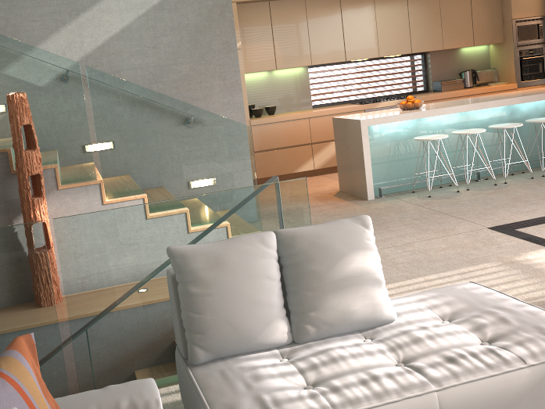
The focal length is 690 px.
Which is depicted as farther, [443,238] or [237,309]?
[443,238]

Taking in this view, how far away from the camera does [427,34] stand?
10090 mm

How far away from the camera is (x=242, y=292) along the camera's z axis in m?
2.95

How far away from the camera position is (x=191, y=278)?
2.92 meters

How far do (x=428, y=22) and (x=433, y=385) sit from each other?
839 cm

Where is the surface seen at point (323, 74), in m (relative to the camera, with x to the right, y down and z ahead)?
(0.76, -1.95, 10.27)

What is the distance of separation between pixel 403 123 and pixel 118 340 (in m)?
5.12

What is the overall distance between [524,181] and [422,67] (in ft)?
11.6

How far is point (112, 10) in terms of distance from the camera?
656 centimetres

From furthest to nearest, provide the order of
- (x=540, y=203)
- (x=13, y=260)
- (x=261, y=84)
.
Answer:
1. (x=261, y=84)
2. (x=540, y=203)
3. (x=13, y=260)

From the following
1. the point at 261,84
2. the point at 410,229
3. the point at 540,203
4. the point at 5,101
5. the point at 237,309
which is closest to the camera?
the point at 237,309

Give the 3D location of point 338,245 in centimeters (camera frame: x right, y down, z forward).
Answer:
(29, 18, 310)

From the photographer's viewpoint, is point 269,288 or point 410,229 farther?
point 410,229

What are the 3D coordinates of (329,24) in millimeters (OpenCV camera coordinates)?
(805, -2534, 9616)

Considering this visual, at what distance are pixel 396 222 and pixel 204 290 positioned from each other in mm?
3957

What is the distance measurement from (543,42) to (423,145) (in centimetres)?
424

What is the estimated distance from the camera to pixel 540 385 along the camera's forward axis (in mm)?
2648

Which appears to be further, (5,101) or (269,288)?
(5,101)

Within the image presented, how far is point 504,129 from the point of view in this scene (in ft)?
25.6

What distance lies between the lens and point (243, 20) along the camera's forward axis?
9238mm

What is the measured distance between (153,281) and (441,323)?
1434mm

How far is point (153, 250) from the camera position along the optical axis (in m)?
3.54

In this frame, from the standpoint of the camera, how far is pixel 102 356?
11.7 feet
